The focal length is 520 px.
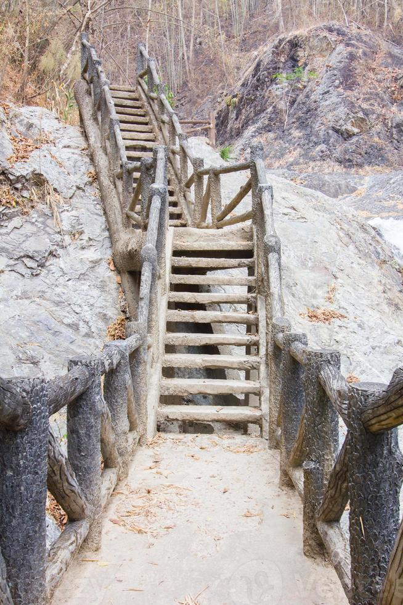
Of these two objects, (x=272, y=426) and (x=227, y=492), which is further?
(x=272, y=426)

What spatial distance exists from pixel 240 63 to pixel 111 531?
87.0ft

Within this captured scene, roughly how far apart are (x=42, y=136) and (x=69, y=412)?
8.04 metres

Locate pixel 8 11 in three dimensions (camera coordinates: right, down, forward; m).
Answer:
(-4.07, -6.14, 11.09)

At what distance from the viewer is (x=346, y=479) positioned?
7.18 ft

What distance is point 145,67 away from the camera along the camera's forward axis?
11.4m

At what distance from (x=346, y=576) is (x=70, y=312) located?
18.8 ft

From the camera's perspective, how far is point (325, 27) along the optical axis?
71.1 ft

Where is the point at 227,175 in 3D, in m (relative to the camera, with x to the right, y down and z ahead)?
(0.56, -2.78, 11.50)

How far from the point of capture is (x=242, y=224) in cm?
1073

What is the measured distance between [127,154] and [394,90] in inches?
573

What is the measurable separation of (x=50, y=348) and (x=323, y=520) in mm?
4902

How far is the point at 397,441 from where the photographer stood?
1.80m

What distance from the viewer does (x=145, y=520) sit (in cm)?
323

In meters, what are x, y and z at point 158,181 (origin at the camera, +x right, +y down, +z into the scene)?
(-0.53, -1.47, 6.39)

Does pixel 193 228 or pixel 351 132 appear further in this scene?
pixel 351 132

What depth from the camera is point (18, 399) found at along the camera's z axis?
1.64 metres

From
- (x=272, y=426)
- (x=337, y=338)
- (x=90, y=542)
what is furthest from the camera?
(x=337, y=338)

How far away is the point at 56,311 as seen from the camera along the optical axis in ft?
23.5

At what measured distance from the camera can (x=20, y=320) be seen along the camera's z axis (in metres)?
6.83

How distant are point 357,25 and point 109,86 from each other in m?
16.1

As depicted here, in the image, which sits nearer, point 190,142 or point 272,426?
point 272,426

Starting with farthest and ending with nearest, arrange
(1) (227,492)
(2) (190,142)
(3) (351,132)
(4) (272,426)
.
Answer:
(3) (351,132) > (2) (190,142) > (4) (272,426) > (1) (227,492)
